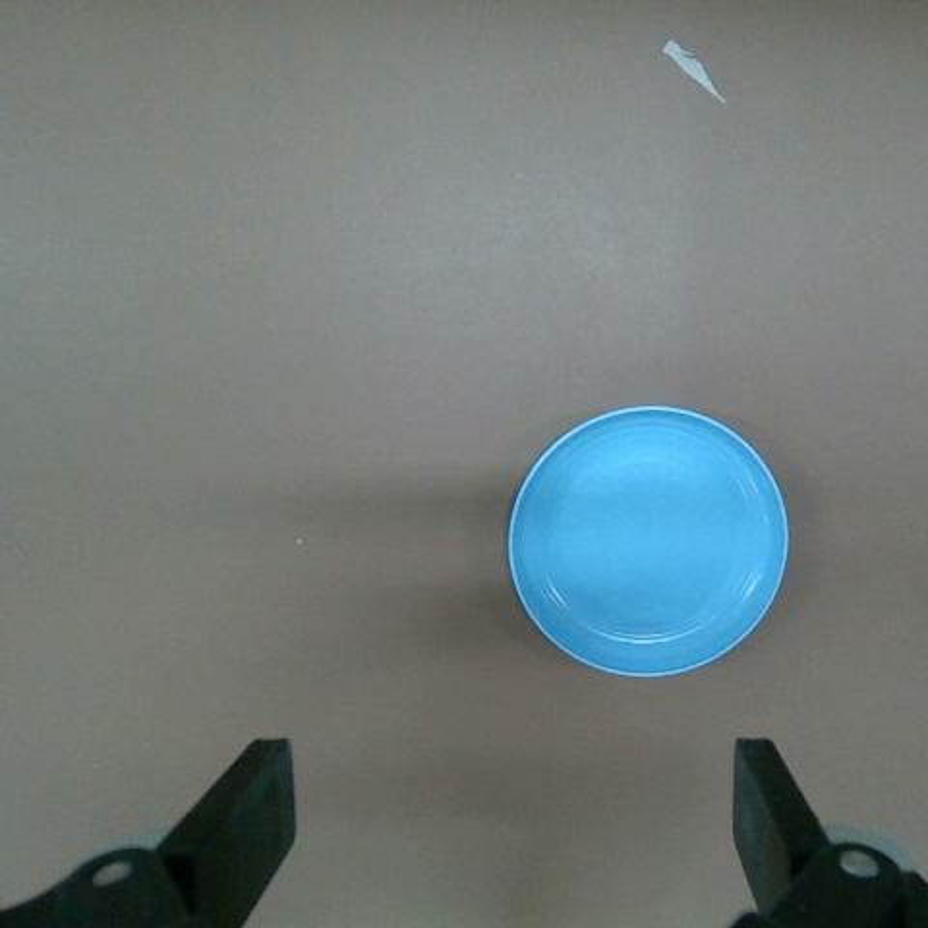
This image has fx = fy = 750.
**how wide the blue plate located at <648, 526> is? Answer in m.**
0.195

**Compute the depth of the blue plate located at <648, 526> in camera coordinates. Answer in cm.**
54.3

